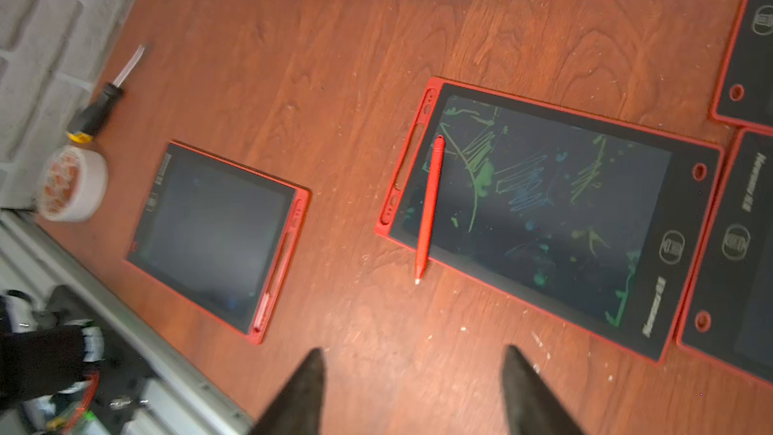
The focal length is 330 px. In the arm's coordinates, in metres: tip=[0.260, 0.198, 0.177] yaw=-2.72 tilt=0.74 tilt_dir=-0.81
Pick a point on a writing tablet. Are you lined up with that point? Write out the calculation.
Writing tablet: at (546, 208)
Spot straight below the gripper: (484, 304)
Offset right in the image ≈ 0.050 m
Offset up in the image ≈ 0.067 m
Image right, in the arm's axes = (cos(yaw), sin(yaw)) = (cos(-2.72), sin(-2.72)) = (-0.912, -0.409)
Image up, in the arm's axes = (-sin(yaw), cos(yaw)) = (0.409, -0.912)
Move = offset right * image right + offset up * image up = 0.050 * (-0.912, -0.409) + 0.067 * (0.409, -0.912) = (-0.018, -0.082) m
Goal = tip + move = (0.260, 0.198) + (-0.018, -0.082) = (0.242, 0.116) m
Length of the move = sqrt((-0.018)^2 + (-0.082)^2) = 0.084 m
Lined up (within 0.02 m)? 0.084 >= 0.02, so no
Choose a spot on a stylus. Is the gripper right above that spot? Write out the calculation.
Stylus: at (428, 208)
Spot straight below the gripper: (484, 304)
Offset right in the image ≈ -0.044 m
Offset up in the image ≈ 0.071 m
Image right, in the arm's axes = (cos(yaw), sin(yaw)) = (cos(-2.72), sin(-2.72)) = (-0.912, -0.409)
Image up, in the arm's axes = (-sin(yaw), cos(yaw)) = (0.409, -0.912)
Move = offset right * image right + offset up * image up = -0.044 * (-0.912, -0.409) + 0.071 * (0.409, -0.912) = (0.069, -0.047) m
Goal = tip + move = (0.260, 0.198) + (0.069, -0.047) = (0.329, 0.151) m
Length of the move = sqrt(0.069^2 + (-0.047)^2) = 0.083 m
Lined up (within 0.02 m)? 0.083 >= 0.02, so no
